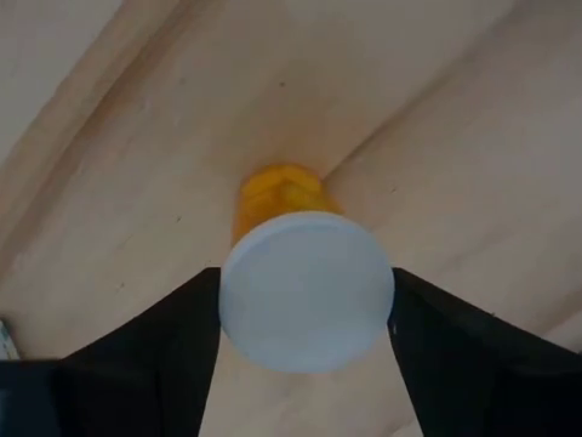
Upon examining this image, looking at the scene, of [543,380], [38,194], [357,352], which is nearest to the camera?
[543,380]

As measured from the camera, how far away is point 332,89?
0.143m

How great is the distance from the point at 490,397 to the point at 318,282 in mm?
43

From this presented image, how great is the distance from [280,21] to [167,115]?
0.169ft

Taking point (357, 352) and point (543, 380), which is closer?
point (543, 380)

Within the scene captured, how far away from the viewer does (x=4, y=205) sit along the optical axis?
0.490ft

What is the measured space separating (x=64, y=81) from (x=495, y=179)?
167 millimetres

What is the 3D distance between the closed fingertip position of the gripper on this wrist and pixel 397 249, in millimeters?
75

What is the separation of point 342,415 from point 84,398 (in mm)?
199

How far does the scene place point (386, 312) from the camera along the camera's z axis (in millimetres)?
101

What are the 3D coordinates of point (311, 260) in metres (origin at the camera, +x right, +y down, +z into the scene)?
(0.005, 0.010, 0.094)

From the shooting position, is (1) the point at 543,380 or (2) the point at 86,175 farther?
(2) the point at 86,175

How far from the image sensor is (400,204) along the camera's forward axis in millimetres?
163

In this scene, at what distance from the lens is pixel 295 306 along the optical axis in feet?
0.321

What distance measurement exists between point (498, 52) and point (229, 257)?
4.80 inches

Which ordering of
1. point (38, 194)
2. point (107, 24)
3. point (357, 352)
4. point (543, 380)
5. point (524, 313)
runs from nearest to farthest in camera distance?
point (543, 380) → point (357, 352) → point (107, 24) → point (38, 194) → point (524, 313)

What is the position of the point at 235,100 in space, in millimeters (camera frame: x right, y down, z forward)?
(-20, -43, 141)

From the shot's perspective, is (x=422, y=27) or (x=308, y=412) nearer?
(x=422, y=27)

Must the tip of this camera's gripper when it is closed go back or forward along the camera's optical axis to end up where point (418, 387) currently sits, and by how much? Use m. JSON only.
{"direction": "back", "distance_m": 0.023}

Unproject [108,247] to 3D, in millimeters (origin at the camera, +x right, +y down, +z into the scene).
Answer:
(-76, 12, 160)

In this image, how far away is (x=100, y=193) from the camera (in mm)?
151

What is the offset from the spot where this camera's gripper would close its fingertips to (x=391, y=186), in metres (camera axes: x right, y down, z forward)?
(0.035, -0.033, 0.050)

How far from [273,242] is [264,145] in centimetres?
6.6

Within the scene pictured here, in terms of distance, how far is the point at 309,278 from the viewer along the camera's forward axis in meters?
0.096

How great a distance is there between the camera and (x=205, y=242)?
163 mm

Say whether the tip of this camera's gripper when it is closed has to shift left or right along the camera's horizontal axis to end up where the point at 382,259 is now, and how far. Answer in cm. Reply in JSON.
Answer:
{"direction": "right", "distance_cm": 1.7}

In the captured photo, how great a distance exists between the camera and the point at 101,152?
14.4 centimetres
